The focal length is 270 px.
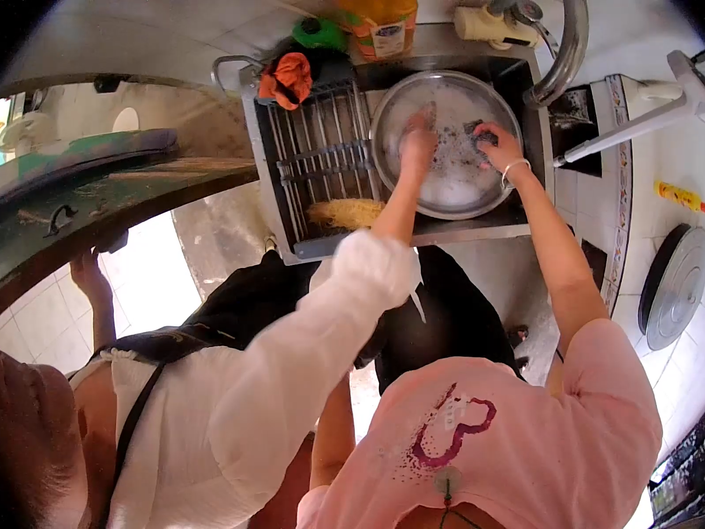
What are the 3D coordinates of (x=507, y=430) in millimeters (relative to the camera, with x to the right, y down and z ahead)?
(133, 142, 174)

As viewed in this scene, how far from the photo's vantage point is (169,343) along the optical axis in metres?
0.283

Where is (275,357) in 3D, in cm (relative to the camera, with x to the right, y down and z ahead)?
(-7.0, 8.3, 22.8)

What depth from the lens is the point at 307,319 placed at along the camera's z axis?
28.0 cm

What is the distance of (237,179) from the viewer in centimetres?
71.0

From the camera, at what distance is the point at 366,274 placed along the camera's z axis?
31.1 cm

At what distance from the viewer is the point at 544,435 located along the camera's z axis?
0.145 metres

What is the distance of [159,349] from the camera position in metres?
0.260

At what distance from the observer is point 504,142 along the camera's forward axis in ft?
1.280

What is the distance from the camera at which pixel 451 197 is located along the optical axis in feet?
1.932

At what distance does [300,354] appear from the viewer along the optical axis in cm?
23.6

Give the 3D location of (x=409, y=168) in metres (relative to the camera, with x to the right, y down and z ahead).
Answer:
(0.086, -0.149, 0.398)

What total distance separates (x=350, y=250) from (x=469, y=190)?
0.406 metres
